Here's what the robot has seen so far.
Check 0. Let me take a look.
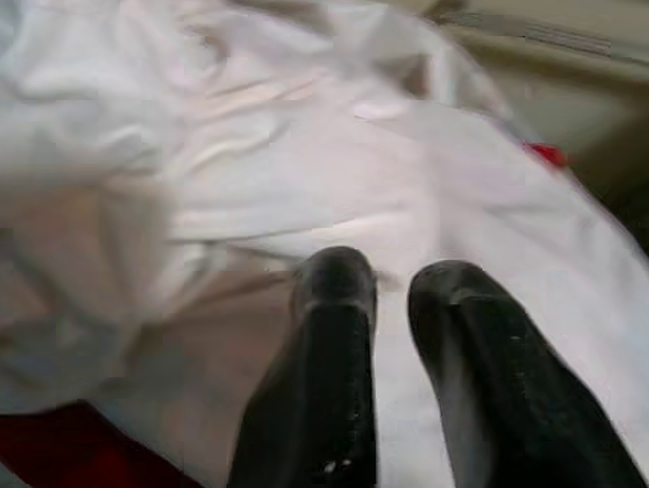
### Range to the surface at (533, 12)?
Approximately 33.2 cm

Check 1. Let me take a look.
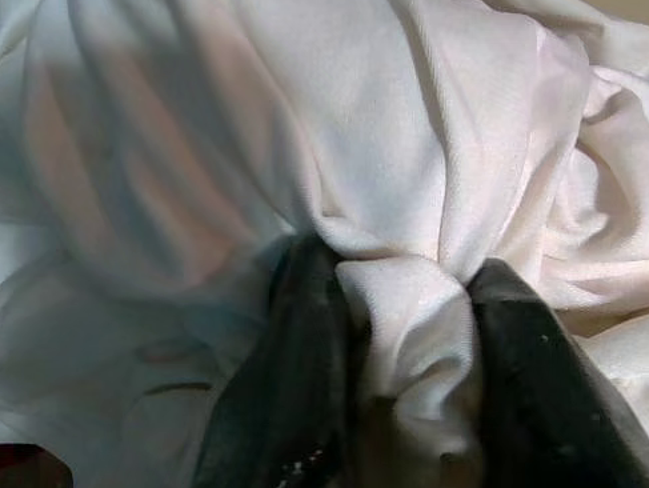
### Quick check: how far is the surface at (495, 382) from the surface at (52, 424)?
Approximately 10.6 cm

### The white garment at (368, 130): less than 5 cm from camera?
Nope

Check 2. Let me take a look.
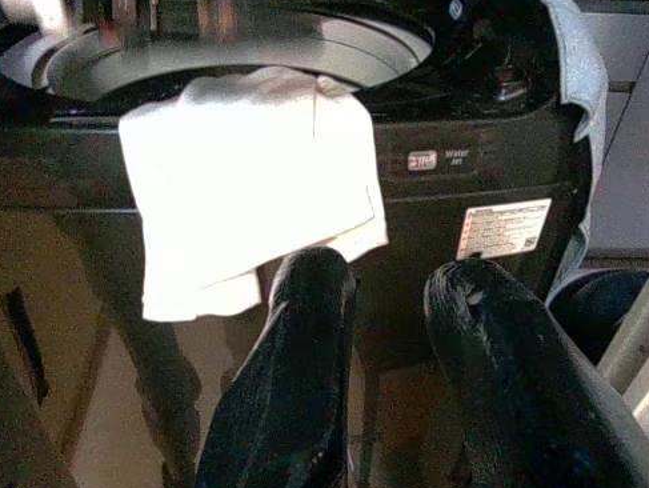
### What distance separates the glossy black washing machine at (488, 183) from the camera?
Approximately 35.7 cm

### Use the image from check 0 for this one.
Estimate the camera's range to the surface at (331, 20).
Approximately 28.6 cm

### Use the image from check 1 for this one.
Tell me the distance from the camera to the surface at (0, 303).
Approximately 13.1 cm

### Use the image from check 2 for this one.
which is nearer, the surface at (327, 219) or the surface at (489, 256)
The surface at (327, 219)

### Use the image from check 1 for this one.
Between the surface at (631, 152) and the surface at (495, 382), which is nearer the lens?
The surface at (495, 382)

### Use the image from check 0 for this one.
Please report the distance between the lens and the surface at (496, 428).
Approximately 6.0 cm

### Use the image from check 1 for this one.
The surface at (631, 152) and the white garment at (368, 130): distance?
Approximately 6.3 cm

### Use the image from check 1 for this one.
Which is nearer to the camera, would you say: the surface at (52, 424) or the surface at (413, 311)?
The surface at (413, 311)

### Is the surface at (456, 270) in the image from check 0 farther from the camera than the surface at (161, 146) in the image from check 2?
Nope

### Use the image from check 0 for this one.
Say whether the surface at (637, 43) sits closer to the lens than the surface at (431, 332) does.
Nope

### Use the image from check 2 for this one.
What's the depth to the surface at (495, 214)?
Approximately 37.2 cm

